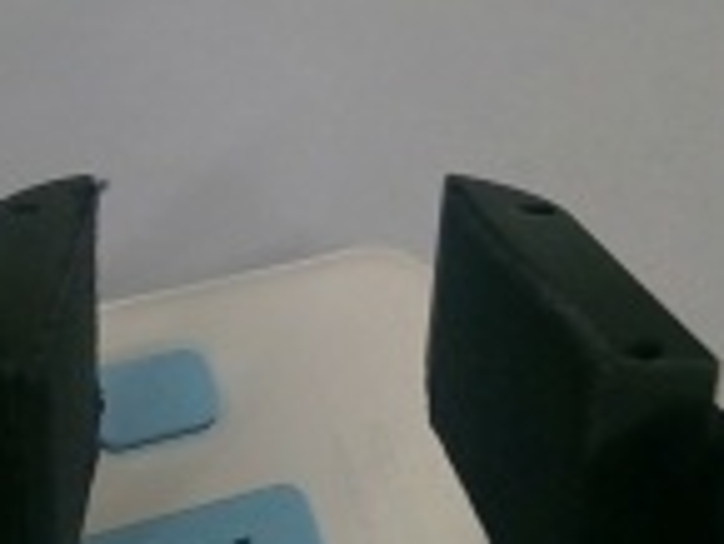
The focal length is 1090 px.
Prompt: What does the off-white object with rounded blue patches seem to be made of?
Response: It seems to be made of plastic.

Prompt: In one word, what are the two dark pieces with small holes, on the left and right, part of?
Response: Gripper

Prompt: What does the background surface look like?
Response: It is a plain, light grey surface.

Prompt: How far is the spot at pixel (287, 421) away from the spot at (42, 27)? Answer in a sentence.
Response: distance from the spot at pixel (287, 421) to the spot at (42, 27) is roughly 9.7 centimetres

